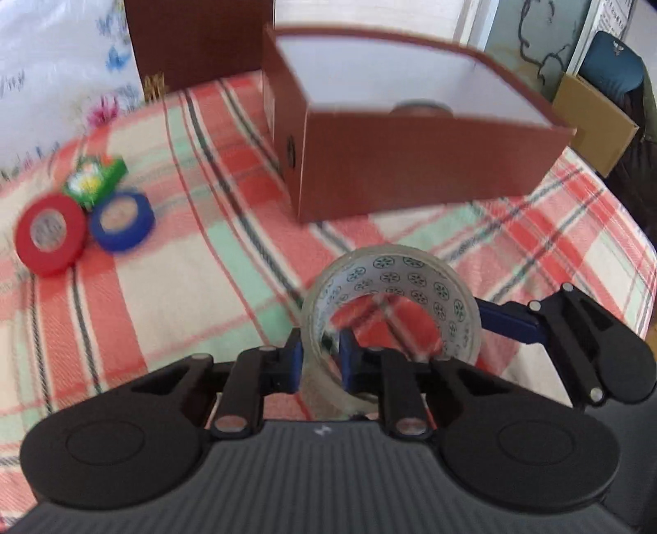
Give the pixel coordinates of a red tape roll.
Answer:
[49, 234]

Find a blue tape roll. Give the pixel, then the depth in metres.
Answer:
[122, 220], 0.199 metres

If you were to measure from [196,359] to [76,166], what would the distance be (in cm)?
27.3

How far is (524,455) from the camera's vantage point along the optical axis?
4.3cm

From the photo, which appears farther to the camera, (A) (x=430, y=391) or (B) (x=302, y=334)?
(B) (x=302, y=334)

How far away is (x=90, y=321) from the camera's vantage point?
0.546 feet

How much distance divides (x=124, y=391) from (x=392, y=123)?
0.569 ft

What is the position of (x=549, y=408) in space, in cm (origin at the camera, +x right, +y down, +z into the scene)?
(5.7, 3.6, 5.4)

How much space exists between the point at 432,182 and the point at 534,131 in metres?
0.10

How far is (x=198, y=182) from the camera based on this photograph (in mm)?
245

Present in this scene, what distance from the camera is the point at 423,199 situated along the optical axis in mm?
237

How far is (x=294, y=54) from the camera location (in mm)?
255

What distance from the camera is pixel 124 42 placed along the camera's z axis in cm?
24.5

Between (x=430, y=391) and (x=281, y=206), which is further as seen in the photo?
(x=281, y=206)

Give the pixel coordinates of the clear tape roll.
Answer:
(391,304)

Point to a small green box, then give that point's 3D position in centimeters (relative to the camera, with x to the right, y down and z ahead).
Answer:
(96, 182), at (-20.1, -7.3, 21.5)

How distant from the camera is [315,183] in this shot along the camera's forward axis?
191 mm

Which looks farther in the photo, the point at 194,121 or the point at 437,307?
the point at 194,121

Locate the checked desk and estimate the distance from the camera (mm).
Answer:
(172,287), 190 mm

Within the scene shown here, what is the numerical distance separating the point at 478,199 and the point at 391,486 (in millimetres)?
279

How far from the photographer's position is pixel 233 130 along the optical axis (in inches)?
11.35

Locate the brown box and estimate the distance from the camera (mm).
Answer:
[410, 164], 193 mm

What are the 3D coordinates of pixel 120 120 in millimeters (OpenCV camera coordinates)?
(-253, -183, 297)
